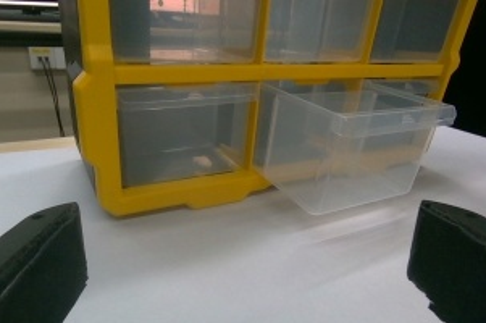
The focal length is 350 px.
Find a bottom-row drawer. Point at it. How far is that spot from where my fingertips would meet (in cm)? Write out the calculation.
Where the fingertips would meet: at (241, 217), depth: about 11.4 cm
Bottom-row drawer: at (346, 133), depth: about 22.6 cm
Ahead = object depth - fingertip depth = 22.6 - 11.4 = 11.2 cm
Right of the fingertips: about 7.7 cm
Down from the fingertips: about -4.7 cm
Total distance = sqrt(ahead^2 + right^2 + down^2) = sqrt(11.2^2 + 7.7^2 + (-4.7)^2) = 14.4 cm
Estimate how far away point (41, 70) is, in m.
1.300
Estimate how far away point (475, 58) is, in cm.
107.8
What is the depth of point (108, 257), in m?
0.244
